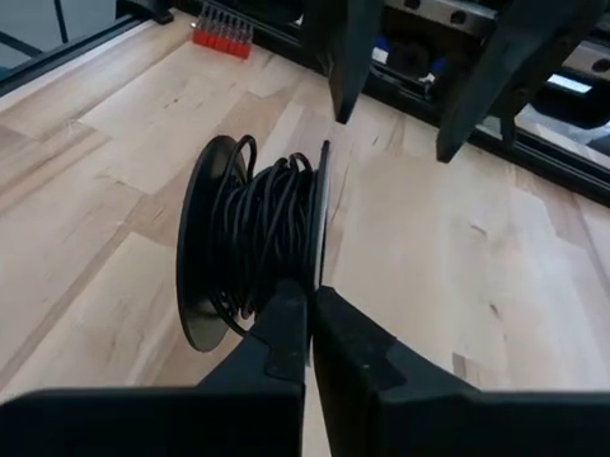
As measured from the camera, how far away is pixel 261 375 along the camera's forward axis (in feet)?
0.197

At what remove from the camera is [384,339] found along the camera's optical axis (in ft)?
0.246

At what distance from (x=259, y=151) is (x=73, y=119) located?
0.147 metres

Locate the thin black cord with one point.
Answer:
(262, 235)

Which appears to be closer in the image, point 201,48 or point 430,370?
point 430,370

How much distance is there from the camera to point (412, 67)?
0.203m

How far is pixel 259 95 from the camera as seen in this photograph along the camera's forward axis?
1.370 ft

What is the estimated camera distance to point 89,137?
11.26 inches

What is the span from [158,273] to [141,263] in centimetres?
1.2

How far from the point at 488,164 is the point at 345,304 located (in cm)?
46.6

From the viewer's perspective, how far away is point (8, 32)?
155.6 cm

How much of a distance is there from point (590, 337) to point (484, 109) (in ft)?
0.978

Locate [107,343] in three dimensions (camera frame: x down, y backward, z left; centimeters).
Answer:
(5.7, -19.5, 9.8)

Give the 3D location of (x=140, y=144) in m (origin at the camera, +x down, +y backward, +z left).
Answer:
(-0.064, -0.302, 0.125)

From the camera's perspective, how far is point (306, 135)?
398mm

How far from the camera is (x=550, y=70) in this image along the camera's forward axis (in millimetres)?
170

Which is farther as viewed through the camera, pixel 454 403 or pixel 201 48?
pixel 201 48

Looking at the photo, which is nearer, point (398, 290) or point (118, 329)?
point (118, 329)
